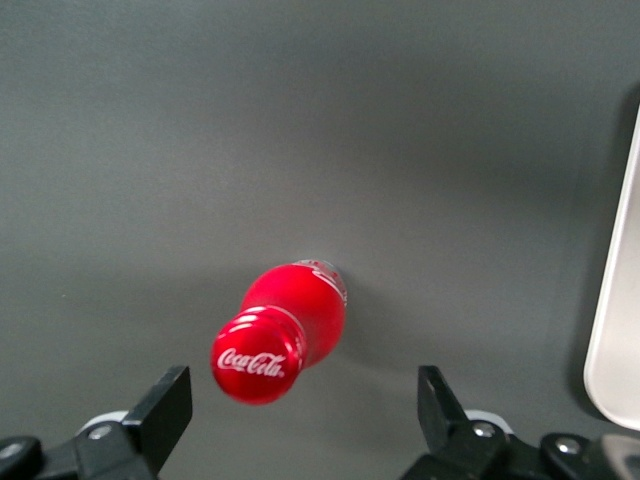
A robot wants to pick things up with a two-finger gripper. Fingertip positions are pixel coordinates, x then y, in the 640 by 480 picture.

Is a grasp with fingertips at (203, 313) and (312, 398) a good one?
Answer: Yes

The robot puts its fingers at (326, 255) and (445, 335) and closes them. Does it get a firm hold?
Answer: No

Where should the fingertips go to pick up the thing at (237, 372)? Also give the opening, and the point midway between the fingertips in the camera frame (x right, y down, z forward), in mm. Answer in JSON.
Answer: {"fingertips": [[223, 286], [336, 361]], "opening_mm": 51, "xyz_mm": [-17, 32, 146]}

